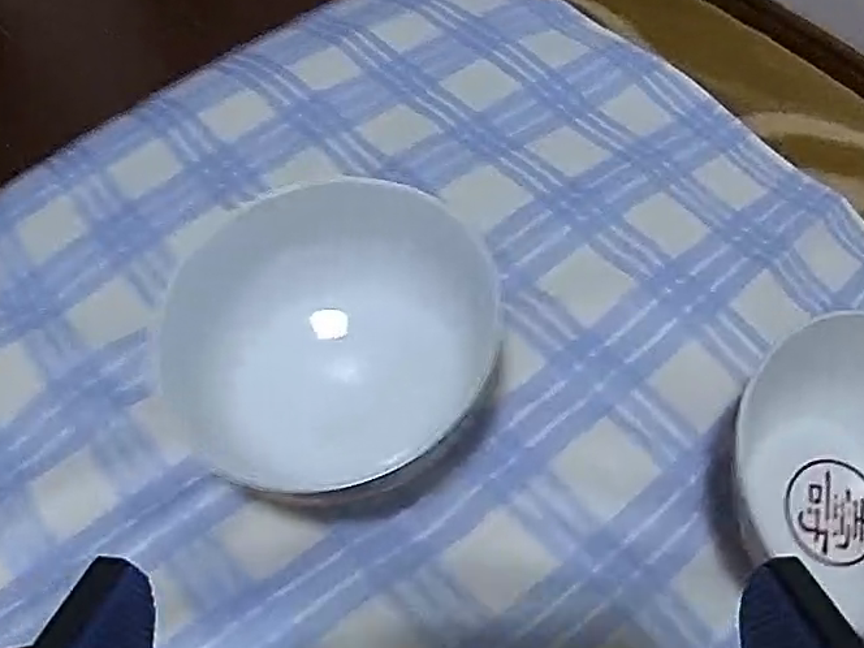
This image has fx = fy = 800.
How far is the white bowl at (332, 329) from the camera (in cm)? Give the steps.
Physical span: about 10.5 cm
Opposite edges: (256, 201), (403, 464)
Apparent span = sqrt((403 - 256)^2 + (464 - 201)^2) = 301 px
Depth = focal length * physical span / apparent span = 800 * 10.5 / 301 = 27.9 cm
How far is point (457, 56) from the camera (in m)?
0.386
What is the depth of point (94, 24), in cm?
117.1
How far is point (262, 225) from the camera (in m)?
0.273
